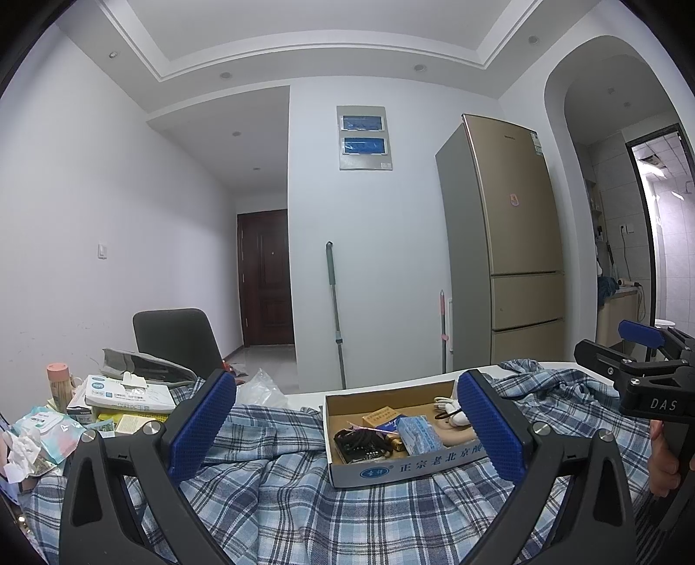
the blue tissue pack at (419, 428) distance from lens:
1.0 ft
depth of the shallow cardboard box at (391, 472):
0.8 ft
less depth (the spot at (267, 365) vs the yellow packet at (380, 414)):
the yellow packet at (380, 414)
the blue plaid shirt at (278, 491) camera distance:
0.7 ft
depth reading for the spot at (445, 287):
5.1 ft
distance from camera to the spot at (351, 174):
5.0 ft
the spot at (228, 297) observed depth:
11.9 ft
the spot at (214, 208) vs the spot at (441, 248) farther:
the spot at (214, 208)
